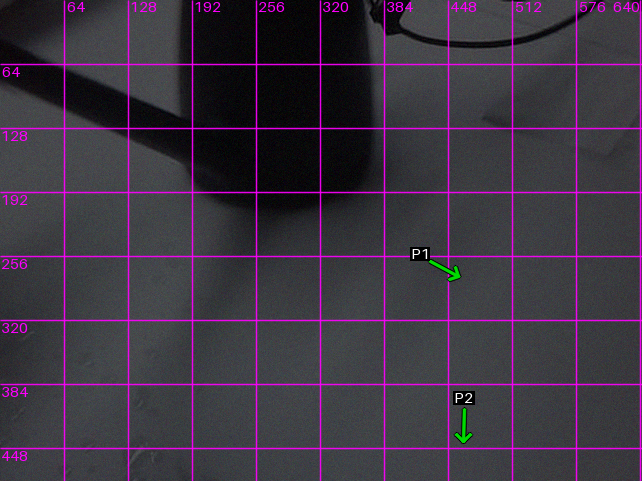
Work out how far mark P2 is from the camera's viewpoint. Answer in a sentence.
I'd say 0.33 meters.
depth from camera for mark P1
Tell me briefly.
Roughly 0.41 meters from the viewpoint.
